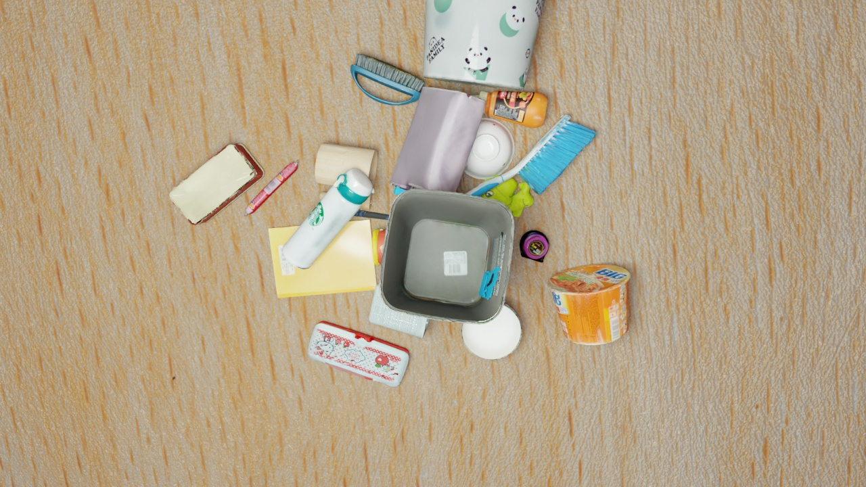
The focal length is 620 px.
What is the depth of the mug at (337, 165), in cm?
119.5
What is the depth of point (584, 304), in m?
1.115
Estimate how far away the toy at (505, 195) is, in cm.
120.3
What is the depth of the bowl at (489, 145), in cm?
117.6
